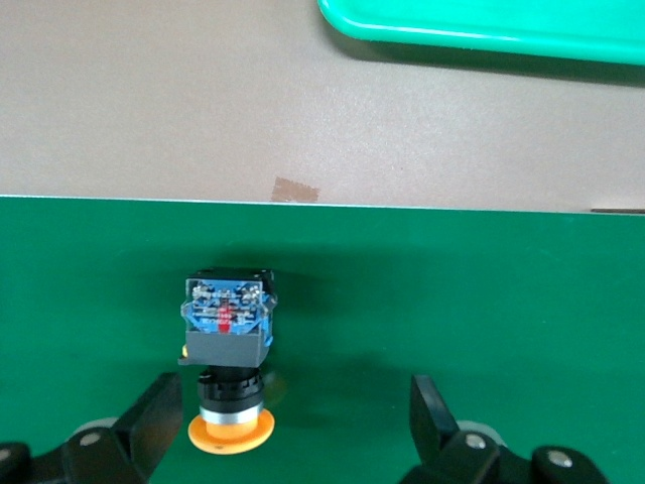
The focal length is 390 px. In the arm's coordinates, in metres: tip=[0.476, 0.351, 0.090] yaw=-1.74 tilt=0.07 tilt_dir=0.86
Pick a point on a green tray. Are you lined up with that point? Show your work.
Green tray: pixel (603, 30)
Going straight down, the gripper lands at: (305, 362)
Offset right in the image ≈ 0.174 m
Offset up in the image ≈ 0.179 m
Image right, in the arm's axes = (cos(yaw), sin(yaw)) = (cos(-1.74), sin(-1.74)) = (-0.168, -0.986)
Image up, in the arm's axes = (-sin(yaw), cos(yaw)) = (0.986, -0.168)
Move = offset right · image right + offset up · image up = 0.174 · (-0.168, -0.986) + 0.179 · (0.986, -0.168) = (0.147, -0.202) m
New position = tip + move = (0.476, 0.351) + (0.147, -0.202) = (0.623, 0.149) m
Distance to move = √(0.147² + (-0.202)²) = 0.250 m
Lined up (within 0.02 m)? 0.250 ≥ 0.02, so no
